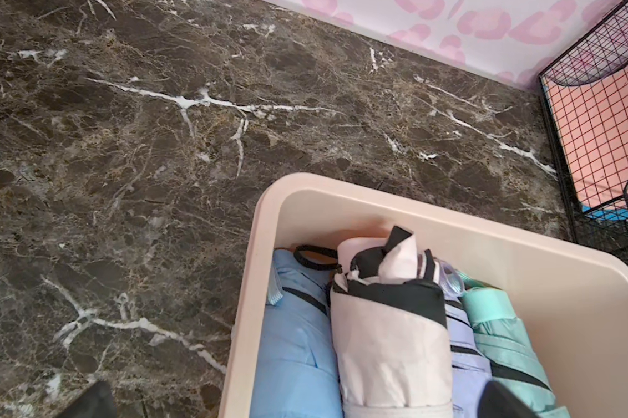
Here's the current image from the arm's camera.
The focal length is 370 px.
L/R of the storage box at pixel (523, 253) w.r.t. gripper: Right.
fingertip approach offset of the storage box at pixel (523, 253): 16.6 centimetres.
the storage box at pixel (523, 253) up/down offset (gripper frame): Down 7.9 centimetres.
